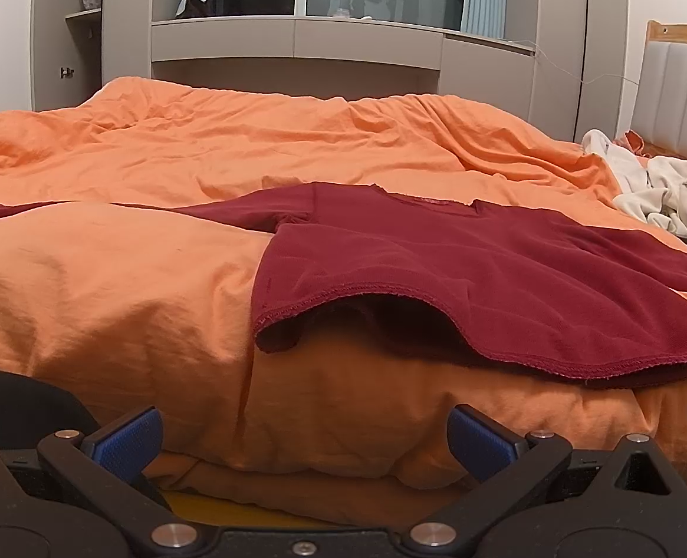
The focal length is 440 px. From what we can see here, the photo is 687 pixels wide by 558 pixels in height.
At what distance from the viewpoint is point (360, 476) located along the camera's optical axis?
0.249 meters

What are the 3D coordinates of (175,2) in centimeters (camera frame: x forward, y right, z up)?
(191.1, -86.4, 151.1)

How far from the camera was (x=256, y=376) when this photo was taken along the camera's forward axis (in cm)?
24.3

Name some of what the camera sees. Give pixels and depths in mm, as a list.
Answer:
- orange duvet-covered bed (76, 273): 248 mm

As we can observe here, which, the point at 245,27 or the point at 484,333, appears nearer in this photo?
the point at 484,333

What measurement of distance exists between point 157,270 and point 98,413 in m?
0.101

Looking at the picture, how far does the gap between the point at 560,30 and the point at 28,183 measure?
2.263 m

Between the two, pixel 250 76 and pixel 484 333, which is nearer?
pixel 484 333

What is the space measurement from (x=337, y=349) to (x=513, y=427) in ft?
0.348

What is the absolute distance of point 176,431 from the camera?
0.833ft

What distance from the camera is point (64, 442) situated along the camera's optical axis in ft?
0.263

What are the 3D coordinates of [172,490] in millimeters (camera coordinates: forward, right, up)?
(269, -119, -150)

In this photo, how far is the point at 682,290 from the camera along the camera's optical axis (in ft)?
1.611

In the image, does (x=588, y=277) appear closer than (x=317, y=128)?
Yes

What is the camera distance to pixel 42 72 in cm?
165.3

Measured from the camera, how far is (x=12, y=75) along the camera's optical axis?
1.442 m

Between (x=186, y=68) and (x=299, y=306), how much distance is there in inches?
87.50

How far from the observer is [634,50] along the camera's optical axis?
1.692 metres
